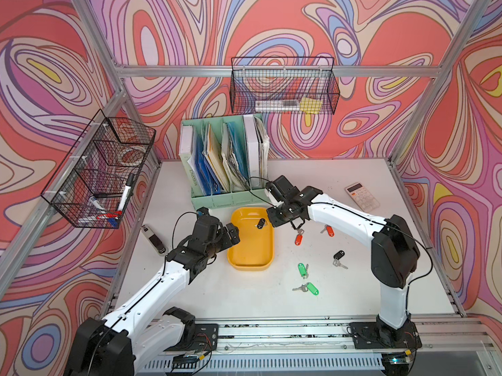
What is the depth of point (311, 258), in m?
0.92
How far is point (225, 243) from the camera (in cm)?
75.6
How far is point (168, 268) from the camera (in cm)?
55.8
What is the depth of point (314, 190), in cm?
65.6
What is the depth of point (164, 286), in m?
0.52
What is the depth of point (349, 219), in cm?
56.3
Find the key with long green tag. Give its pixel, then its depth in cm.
(303, 270), 88.7 cm
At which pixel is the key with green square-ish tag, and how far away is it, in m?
(309, 287), 0.848 m
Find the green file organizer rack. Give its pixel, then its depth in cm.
(224, 159), 92.6 cm
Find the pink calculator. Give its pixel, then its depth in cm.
(359, 191), 108.8 cm
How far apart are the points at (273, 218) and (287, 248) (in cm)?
20.3
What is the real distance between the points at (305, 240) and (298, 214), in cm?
34.8
